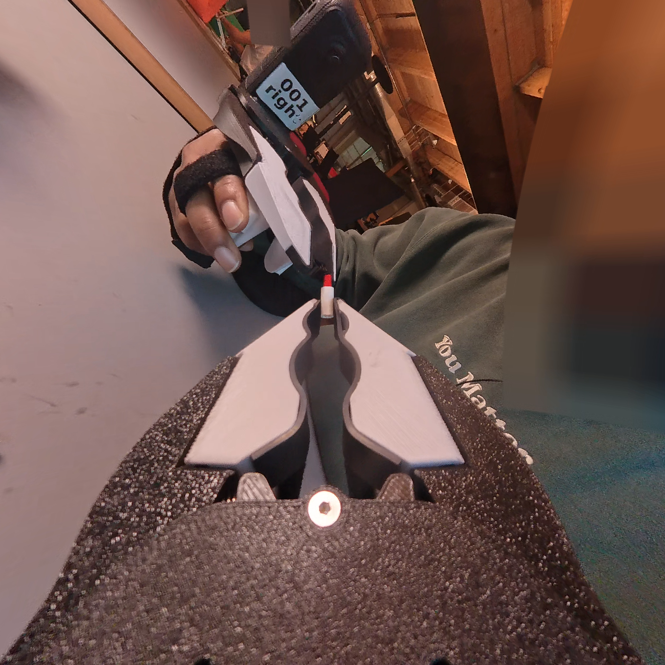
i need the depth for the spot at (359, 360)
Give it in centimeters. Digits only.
9.6
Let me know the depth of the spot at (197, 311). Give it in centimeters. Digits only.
24.2
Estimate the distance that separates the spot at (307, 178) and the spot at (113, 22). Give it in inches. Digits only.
18.2
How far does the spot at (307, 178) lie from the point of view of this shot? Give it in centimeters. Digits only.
22.1
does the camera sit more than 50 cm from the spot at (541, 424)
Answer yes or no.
No
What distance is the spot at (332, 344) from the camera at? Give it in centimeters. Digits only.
34.8
